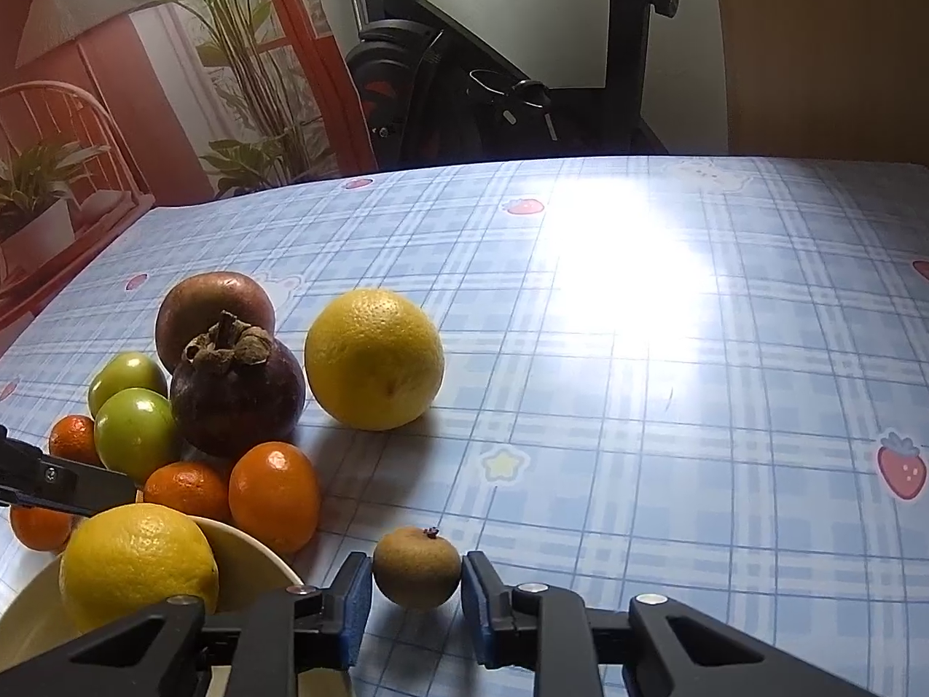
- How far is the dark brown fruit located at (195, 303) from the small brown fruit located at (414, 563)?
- 181 mm
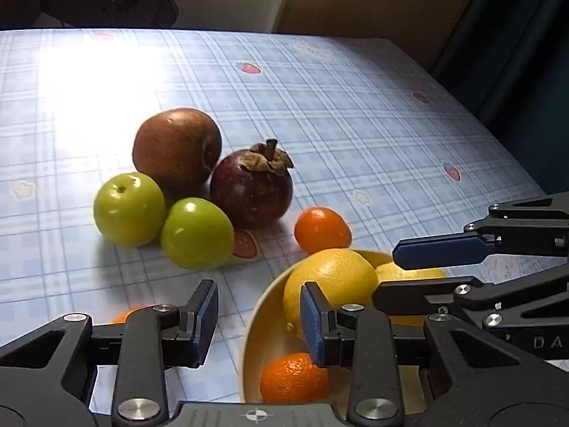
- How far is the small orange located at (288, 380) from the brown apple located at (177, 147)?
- 155 mm
